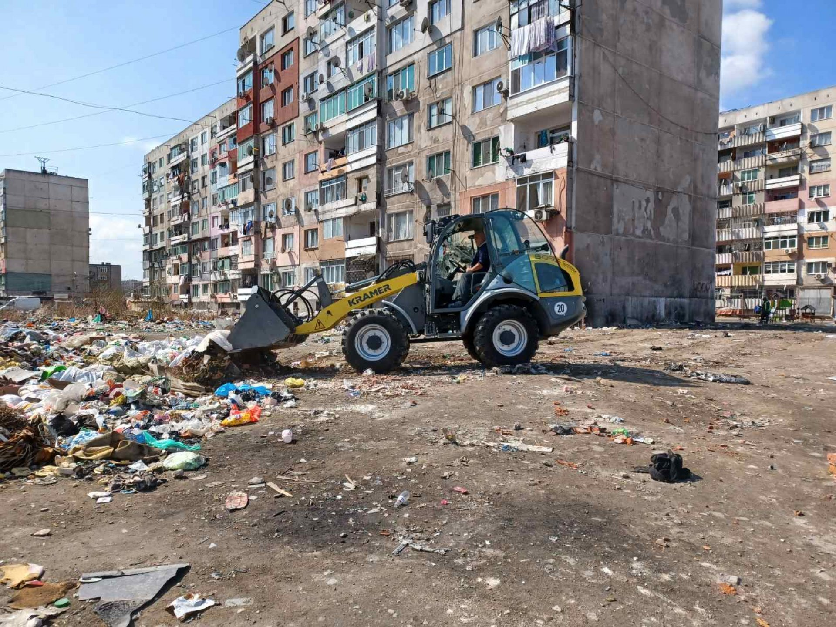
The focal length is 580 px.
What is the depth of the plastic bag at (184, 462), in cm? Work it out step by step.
Opposite edges: (162, 461), (205, 461)
True size ≈ 38.4 cm
Size in pixels = 205 − 162 = 43 px
Distance = focal length × true size / size in pixels = 580 × 38.4 / 43 = 518.0 cm
